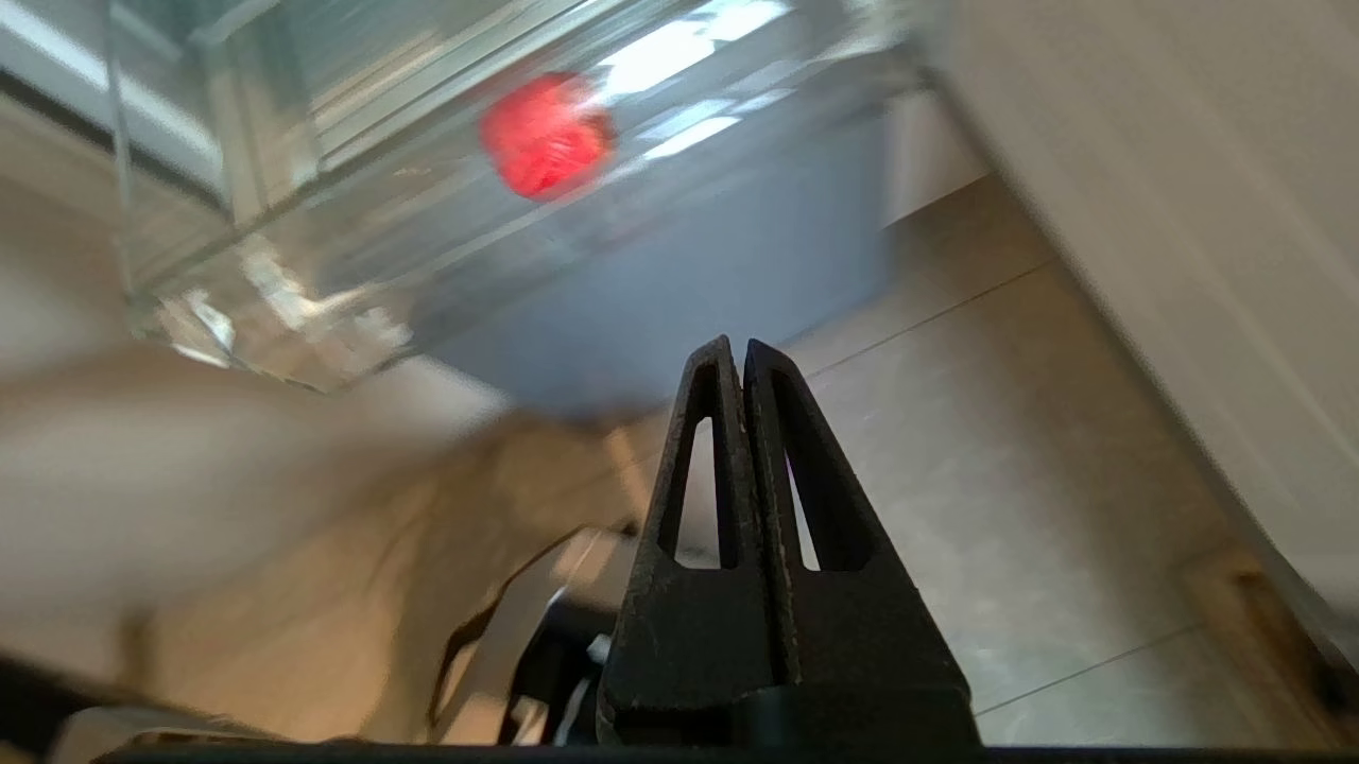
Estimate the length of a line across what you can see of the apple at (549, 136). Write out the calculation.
Physical span ≈ 7.6 cm
Opposite edges: (494, 166), (604, 108)
Span in the image = sqrt((604 - 494)^2 + (166 - 108)^2) = 124 px
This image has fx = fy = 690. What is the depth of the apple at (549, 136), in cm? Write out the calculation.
Distance from the camera = focal length * physical span / span in the image = 690 * 7.6 / 124 = 42.3 cm
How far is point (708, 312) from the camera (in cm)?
100.9
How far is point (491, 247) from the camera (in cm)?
45.3
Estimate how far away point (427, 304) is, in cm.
46.5
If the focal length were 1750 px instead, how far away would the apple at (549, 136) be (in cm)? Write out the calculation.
Distance from the camera = focal length * physical span / span in the image = 1750 * 7.6 / 124 = 107.3 cm
